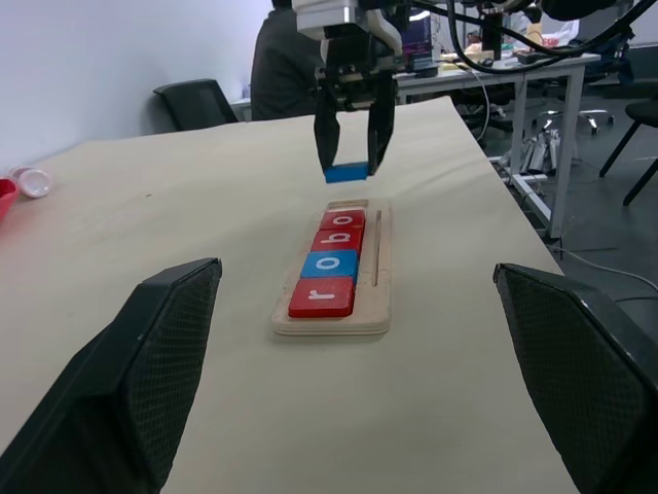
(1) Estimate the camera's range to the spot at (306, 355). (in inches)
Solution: 7.3 inches
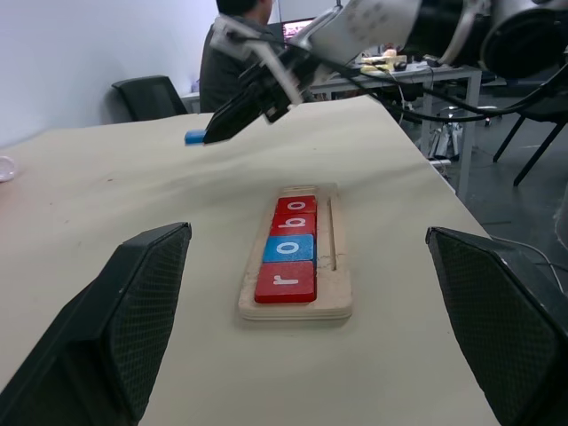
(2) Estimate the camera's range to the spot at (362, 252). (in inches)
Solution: 8.6 inches
